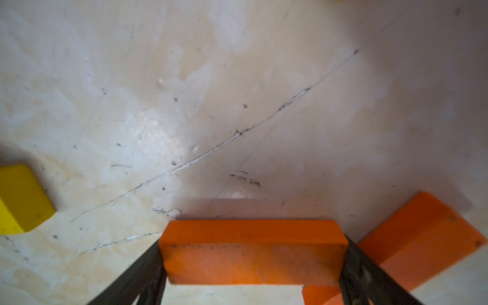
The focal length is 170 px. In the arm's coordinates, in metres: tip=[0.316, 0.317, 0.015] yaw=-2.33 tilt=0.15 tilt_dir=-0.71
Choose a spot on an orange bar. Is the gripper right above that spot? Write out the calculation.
Orange bar: pixel (253, 253)
Spot straight below the gripper: (245, 248)
Gap right in the image ≈ 0.005 m
Gap up in the image ≈ 0.010 m (measured parallel to the ground, though from here the point appears below the landing spot)
Image right, in the arm's axes = (cos(yaw), sin(yaw)) = (cos(-2.33), sin(-2.33)) = (-0.688, -0.725)
Image up, in the arm's axes = (-sin(yaw), cos(yaw)) = (0.725, -0.688)
Move = gap right × image right + gap up × image up = 0.005 × (-0.688, -0.725) + 0.010 × (0.725, -0.688) = (0.004, -0.011) m
New position = tip + move = (0.316, 0.317) + (0.004, -0.011) = (0.320, 0.306) m
Length of the move = √(0.004² + (-0.011)²) = 0.012 m
Lined up (within 0.02 m)? 0.012 < 0.02, so yes
